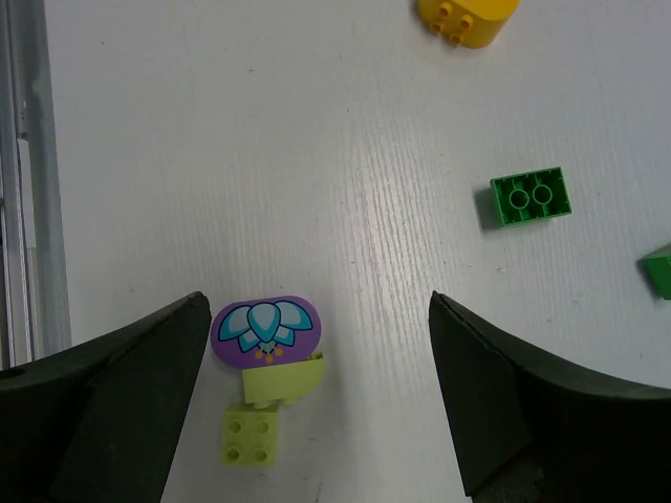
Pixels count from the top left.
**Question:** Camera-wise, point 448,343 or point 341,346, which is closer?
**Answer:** Comparing point 448,343 and point 341,346, the smaller distance from the camera belongs to point 448,343.

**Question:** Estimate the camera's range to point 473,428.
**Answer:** In this image, the depth of point 473,428 is roughly 10.4 centimeters.

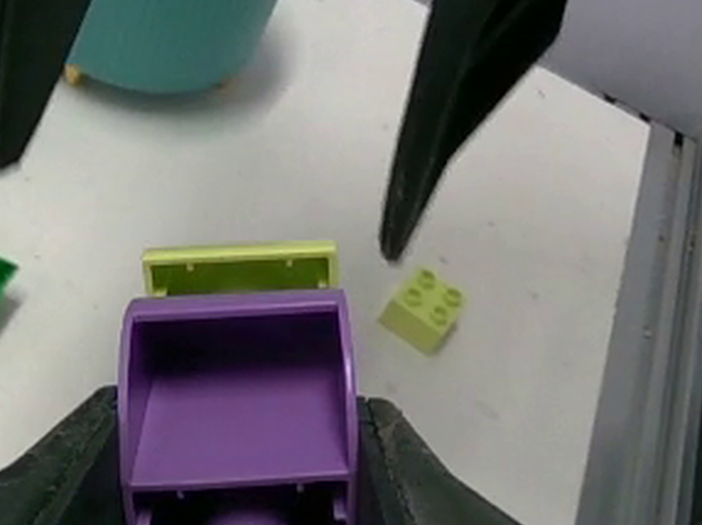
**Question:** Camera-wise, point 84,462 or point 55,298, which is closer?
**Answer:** Comparing point 84,462 and point 55,298, the smaller distance from the camera belongs to point 84,462.

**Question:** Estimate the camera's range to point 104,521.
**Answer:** In this image, the depth of point 104,521 is roughly 11.7 centimeters.

